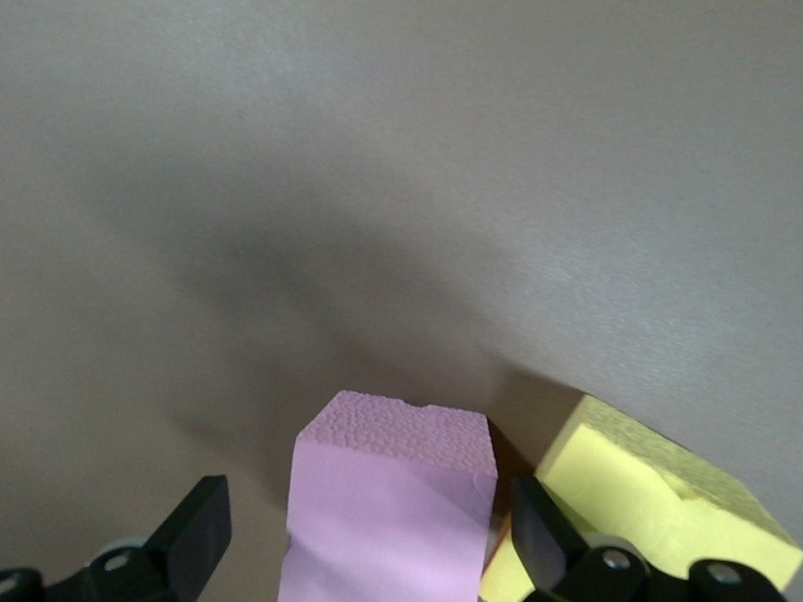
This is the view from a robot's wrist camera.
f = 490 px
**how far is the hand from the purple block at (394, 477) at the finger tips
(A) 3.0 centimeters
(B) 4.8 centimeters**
(A) 3.0 centimeters

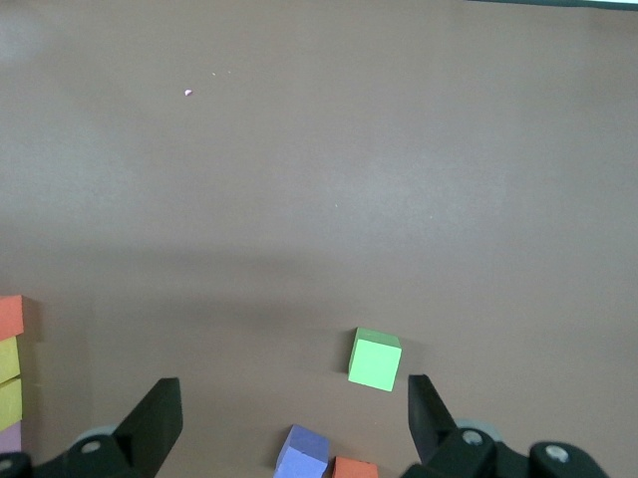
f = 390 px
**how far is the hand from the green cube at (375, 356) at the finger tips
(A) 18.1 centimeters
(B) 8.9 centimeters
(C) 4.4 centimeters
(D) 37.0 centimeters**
(D) 37.0 centimeters

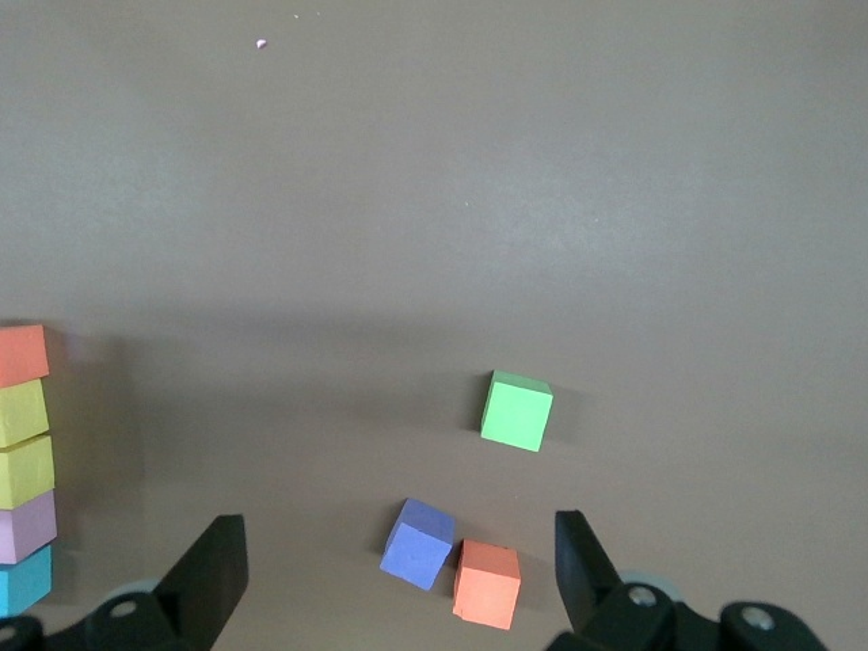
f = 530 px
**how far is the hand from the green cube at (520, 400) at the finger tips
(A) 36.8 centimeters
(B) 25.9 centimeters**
(A) 36.8 centimeters

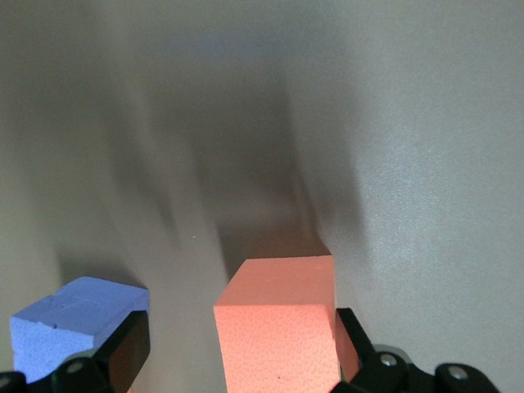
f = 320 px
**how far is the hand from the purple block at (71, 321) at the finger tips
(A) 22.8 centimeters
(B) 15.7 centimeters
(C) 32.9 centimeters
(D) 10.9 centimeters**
(D) 10.9 centimeters

